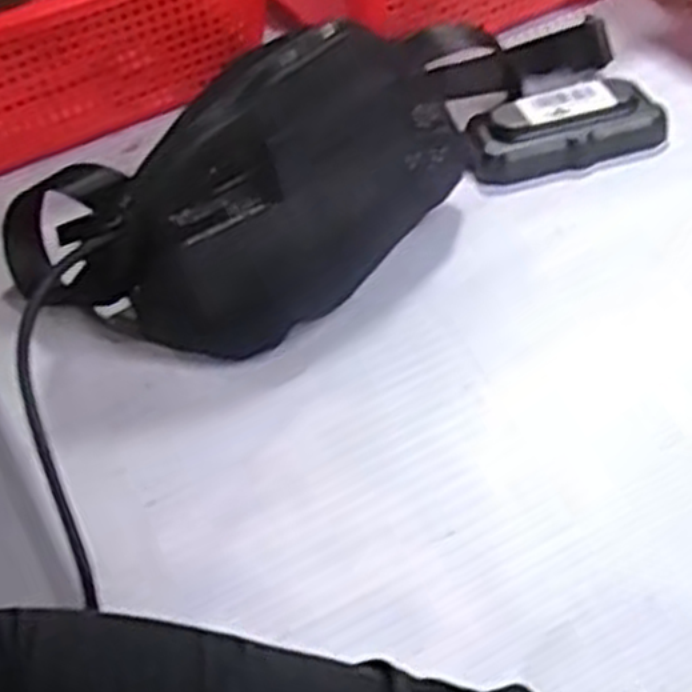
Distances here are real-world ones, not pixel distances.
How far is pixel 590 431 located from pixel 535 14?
0.36 metres

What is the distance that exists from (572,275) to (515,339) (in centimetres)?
5.5

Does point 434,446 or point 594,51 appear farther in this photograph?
point 594,51

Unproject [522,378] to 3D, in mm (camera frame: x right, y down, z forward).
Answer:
(78, 14, 462)

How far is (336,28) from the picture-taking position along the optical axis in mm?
498

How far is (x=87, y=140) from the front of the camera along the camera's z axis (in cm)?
64.4

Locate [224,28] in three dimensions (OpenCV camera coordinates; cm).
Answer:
(-7.9, -20.6, 66.6)

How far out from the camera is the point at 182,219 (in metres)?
0.47

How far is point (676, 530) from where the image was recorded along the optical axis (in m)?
0.40

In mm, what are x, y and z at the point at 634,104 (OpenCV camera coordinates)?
(161, -134, 572)

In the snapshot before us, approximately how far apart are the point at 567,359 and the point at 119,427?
0.20 m

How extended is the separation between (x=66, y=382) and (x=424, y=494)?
7.02 inches

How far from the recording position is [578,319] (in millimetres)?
486

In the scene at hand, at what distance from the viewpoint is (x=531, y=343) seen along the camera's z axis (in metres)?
0.48

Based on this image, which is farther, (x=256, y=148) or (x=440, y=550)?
(x=256, y=148)

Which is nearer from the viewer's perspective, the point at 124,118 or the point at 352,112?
the point at 352,112

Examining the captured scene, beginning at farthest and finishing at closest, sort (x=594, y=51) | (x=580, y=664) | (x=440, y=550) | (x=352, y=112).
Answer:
(x=594, y=51)
(x=352, y=112)
(x=440, y=550)
(x=580, y=664)

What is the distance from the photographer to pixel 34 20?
0.54 meters

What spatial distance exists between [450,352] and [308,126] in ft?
0.40

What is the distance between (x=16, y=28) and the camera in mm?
542

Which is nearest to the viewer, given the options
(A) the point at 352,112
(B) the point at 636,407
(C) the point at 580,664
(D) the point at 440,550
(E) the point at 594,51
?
(C) the point at 580,664

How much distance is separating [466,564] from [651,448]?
0.316 ft

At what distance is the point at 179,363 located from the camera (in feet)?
1.59
